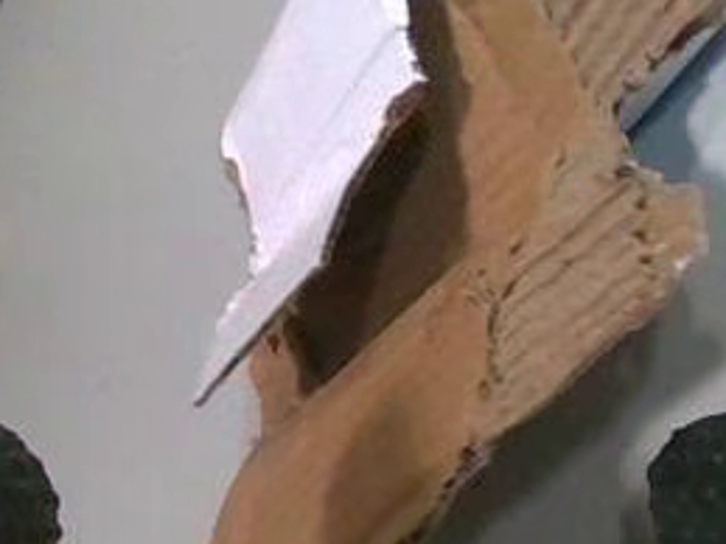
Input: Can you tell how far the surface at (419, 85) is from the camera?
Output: roughly 14.7 centimetres
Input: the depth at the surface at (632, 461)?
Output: roughly 11.0 centimetres
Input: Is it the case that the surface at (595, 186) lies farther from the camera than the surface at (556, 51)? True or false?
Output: false
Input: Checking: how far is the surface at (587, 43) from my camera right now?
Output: roughly 13.4 centimetres
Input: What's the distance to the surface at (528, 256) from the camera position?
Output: roughly 11.9 centimetres
